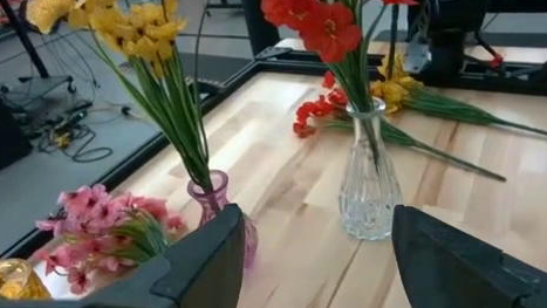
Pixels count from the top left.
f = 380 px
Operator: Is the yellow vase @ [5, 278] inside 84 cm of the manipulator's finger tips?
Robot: yes
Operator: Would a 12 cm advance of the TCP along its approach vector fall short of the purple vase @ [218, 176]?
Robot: yes
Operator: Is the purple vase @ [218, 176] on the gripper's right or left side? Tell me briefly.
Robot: In this image, the purple vase @ [218, 176] sits on the gripper's left.
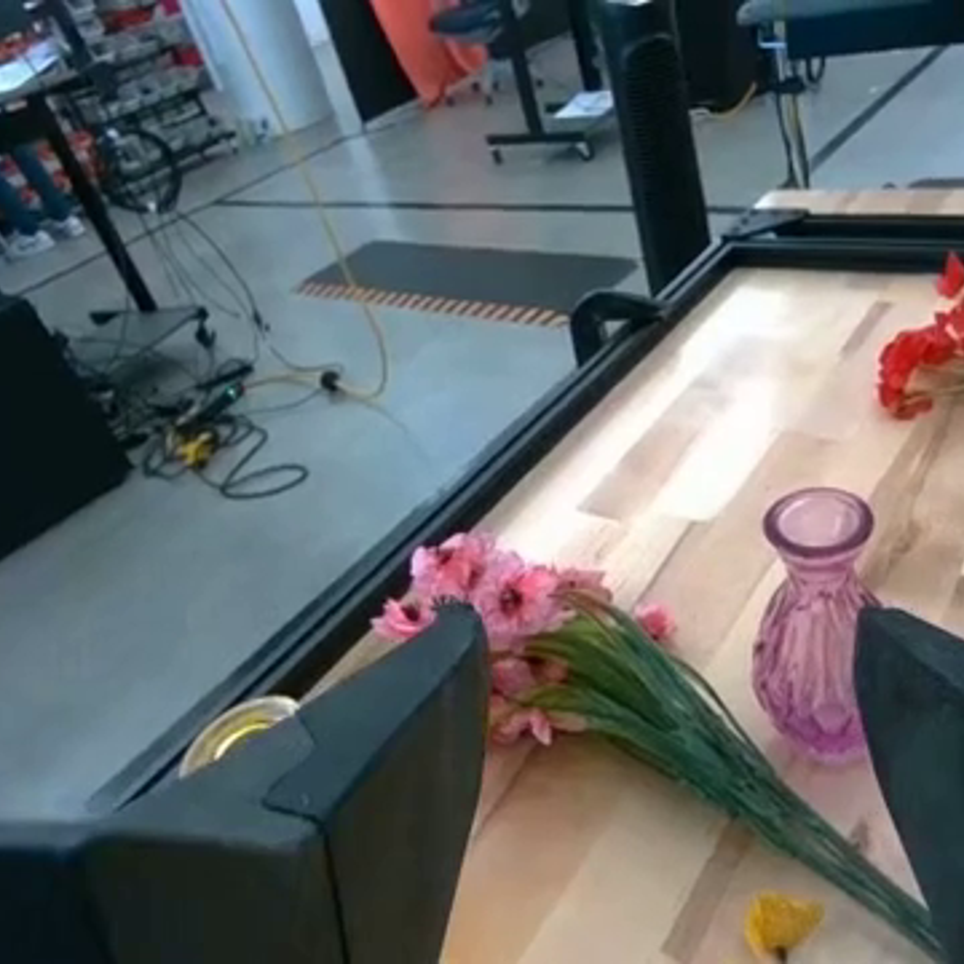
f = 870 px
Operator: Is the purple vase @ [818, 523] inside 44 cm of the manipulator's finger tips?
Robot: yes
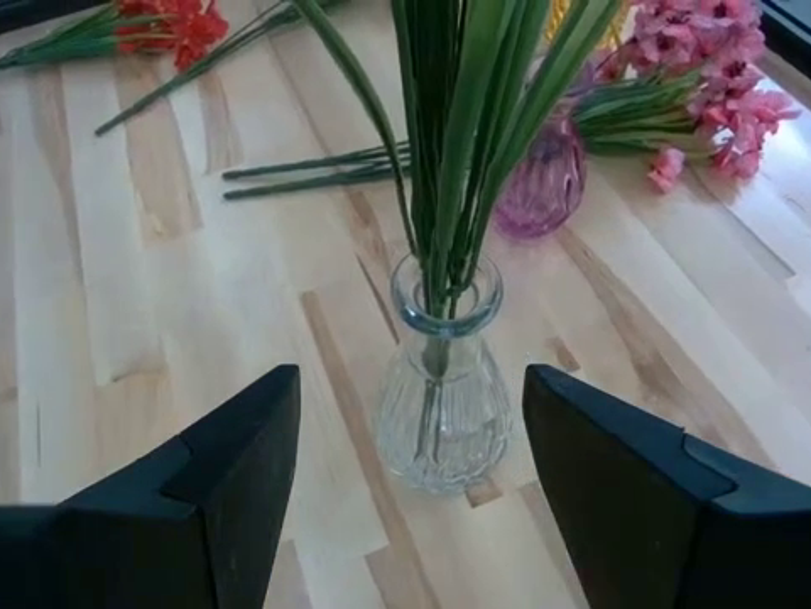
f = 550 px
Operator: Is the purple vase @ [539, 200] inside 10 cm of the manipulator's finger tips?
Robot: no
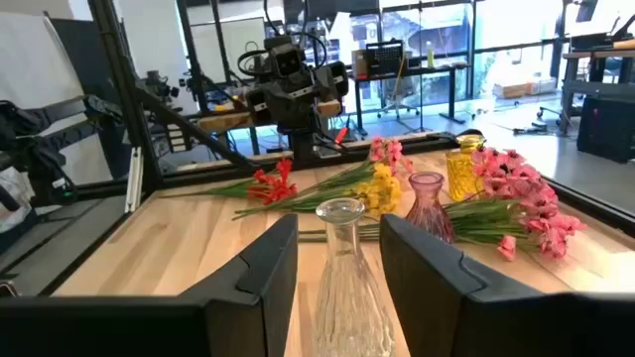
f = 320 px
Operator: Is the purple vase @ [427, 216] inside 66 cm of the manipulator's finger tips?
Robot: yes
